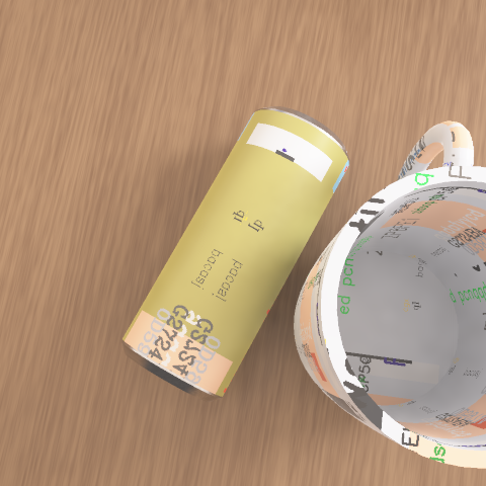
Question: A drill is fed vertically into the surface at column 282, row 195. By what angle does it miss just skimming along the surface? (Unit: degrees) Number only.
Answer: 74

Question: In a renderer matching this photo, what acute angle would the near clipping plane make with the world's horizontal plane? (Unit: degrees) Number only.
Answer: 10

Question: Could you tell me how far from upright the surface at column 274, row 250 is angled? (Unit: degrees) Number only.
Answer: 54

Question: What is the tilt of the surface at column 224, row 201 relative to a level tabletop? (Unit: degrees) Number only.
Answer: 34

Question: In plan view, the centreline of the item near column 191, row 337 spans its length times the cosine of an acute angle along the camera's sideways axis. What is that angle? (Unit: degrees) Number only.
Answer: 61

